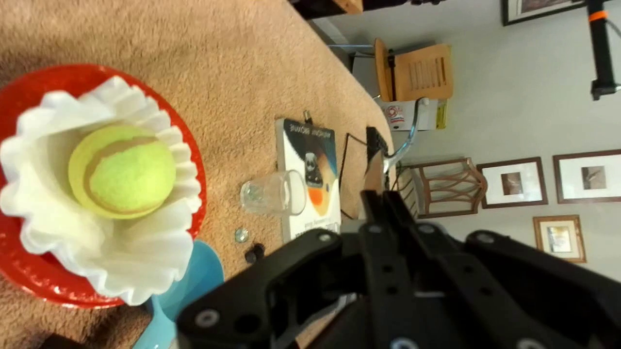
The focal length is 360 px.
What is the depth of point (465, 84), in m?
2.612
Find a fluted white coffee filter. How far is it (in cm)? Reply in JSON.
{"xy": [141, 251], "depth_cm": 24.4}
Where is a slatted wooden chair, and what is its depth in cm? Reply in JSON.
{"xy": [427, 72], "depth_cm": 264.1}
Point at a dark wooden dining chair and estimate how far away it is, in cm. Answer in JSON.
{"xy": [479, 186], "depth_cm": 258.6}
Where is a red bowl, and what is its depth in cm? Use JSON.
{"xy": [31, 92], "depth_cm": 18.7}
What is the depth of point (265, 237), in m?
0.433
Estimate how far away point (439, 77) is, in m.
2.604
